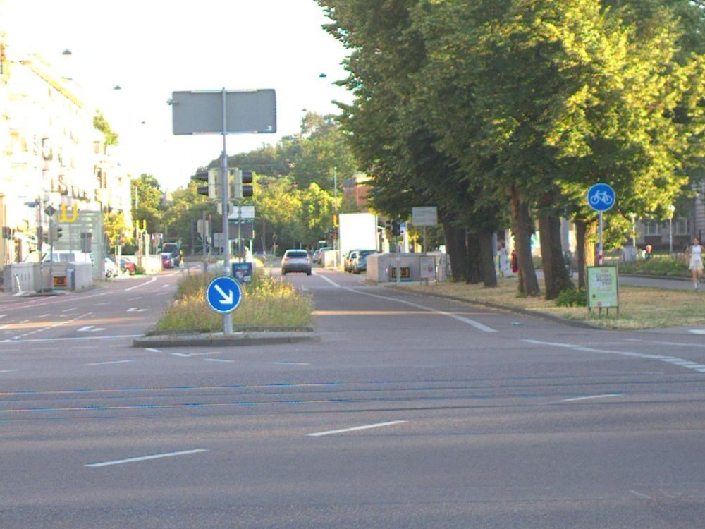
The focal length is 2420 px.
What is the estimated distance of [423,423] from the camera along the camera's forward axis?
21.0 meters

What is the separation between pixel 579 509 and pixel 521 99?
45470 millimetres

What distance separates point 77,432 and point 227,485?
14.8 ft

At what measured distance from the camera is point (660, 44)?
60807 mm

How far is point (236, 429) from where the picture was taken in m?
20.8

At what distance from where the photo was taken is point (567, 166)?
200 ft

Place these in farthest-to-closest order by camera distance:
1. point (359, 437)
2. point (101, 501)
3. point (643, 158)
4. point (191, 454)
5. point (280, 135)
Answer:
point (643, 158)
point (280, 135)
point (359, 437)
point (191, 454)
point (101, 501)

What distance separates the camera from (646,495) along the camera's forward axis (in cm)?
1545

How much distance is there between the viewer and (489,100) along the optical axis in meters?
64.1

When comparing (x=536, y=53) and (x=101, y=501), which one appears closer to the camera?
(x=101, y=501)

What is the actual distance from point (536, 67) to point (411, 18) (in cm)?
1523

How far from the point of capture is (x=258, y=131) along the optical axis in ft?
151

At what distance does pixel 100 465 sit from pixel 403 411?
17.7 ft

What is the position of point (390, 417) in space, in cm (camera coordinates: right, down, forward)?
(33, 136, 2160)

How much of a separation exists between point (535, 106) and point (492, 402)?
121 feet

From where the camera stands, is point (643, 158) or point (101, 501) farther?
point (643, 158)

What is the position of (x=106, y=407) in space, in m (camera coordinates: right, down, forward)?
(-2.47, 1.42, 24.15)

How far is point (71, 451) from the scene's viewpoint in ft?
61.5

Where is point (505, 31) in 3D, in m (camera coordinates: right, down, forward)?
(3.78, -5.72, 59.92)

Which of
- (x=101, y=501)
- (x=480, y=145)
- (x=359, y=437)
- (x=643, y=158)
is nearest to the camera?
(x=101, y=501)

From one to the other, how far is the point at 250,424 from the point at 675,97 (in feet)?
135

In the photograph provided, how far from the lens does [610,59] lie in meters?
57.0

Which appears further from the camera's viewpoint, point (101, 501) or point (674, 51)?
point (674, 51)
